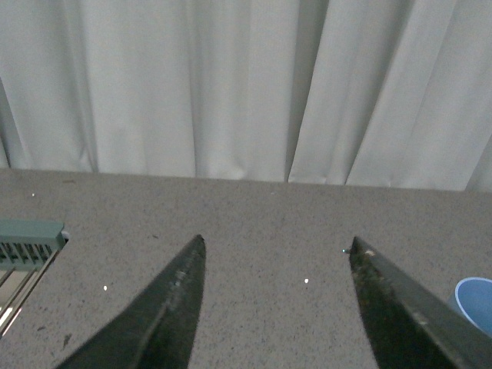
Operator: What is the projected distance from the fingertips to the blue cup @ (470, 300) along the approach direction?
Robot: I'd say 5.7 inches.
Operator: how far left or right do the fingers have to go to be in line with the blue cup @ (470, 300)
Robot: Maybe 9.2 inches to the right.
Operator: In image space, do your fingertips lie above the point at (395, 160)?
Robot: No.
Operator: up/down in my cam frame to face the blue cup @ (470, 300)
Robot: The answer is down.
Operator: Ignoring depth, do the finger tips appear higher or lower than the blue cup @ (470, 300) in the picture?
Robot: In the picture, the finger tips appear higher than the blue cup @ (470, 300).
